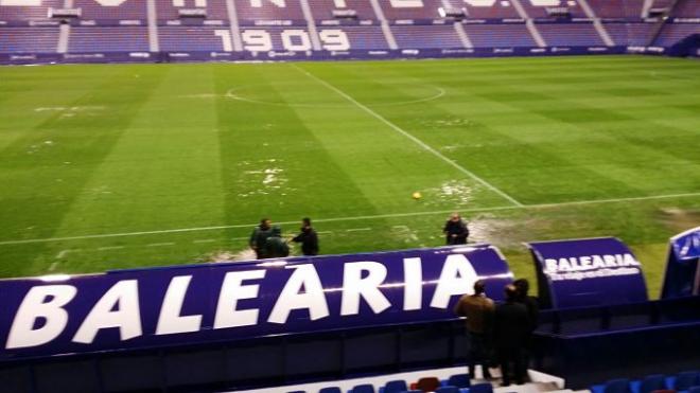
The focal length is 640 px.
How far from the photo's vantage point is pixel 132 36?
57.1 meters

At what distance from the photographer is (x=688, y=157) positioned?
2122 cm

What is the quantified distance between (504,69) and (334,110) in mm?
21216

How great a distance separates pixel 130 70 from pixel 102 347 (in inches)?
1751

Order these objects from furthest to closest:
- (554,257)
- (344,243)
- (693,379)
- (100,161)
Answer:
(100,161)
(344,243)
(554,257)
(693,379)

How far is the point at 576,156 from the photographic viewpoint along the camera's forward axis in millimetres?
21453

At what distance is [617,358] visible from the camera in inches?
309

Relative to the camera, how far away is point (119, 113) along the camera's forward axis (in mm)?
29438

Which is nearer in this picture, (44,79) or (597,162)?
(597,162)

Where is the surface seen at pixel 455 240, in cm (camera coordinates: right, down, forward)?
(213, 90, 1284)

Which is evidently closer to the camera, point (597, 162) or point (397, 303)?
point (397, 303)

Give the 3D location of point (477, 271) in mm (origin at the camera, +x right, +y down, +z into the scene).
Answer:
(1718, 1012, 8539)

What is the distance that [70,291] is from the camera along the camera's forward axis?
7.70m

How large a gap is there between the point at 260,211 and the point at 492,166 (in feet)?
26.2

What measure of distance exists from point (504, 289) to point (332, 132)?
17581 millimetres

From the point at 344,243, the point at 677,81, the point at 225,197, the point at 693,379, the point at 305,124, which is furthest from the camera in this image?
the point at 677,81

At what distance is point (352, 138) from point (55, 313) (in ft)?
57.7

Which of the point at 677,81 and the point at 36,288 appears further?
the point at 677,81

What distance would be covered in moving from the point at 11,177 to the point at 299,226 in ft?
32.9

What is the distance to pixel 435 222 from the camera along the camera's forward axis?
16.0 metres

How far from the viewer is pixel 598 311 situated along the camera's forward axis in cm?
866

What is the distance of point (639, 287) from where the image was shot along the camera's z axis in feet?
29.7

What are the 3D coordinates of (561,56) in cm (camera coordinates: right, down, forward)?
(1893, -1252, 5681)
